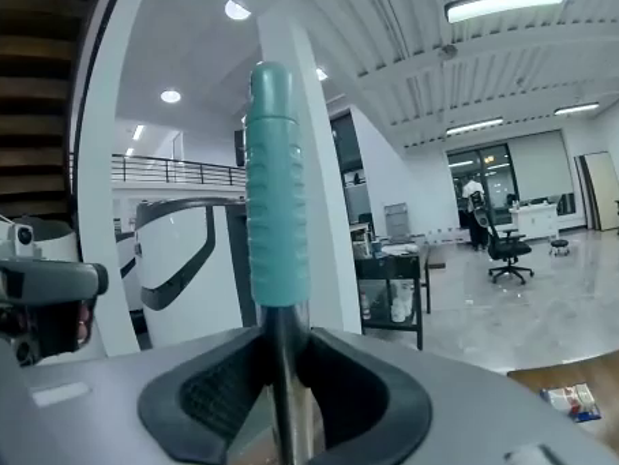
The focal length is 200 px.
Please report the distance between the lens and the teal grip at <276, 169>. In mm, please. 84 mm
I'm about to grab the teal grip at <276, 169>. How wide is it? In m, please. 0.024 m
